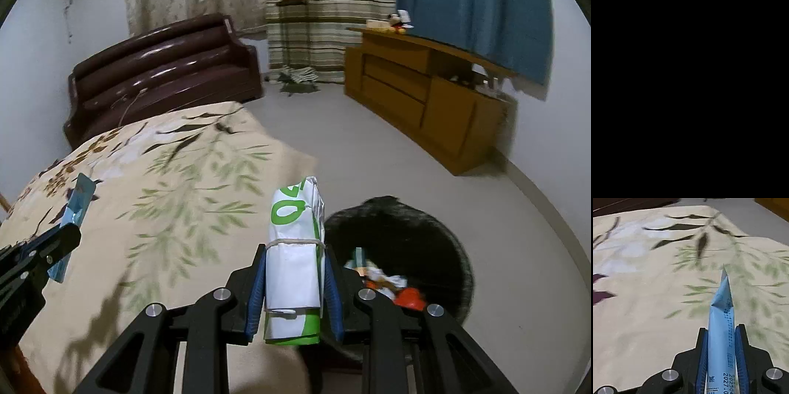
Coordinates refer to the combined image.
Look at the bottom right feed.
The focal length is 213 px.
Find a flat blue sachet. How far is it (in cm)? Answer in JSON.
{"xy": [721, 326], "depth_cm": 11.6}
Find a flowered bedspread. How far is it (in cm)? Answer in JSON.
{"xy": [615, 291], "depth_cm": 23.9}
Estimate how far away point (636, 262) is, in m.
0.285
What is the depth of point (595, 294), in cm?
23.2
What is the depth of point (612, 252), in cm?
29.5
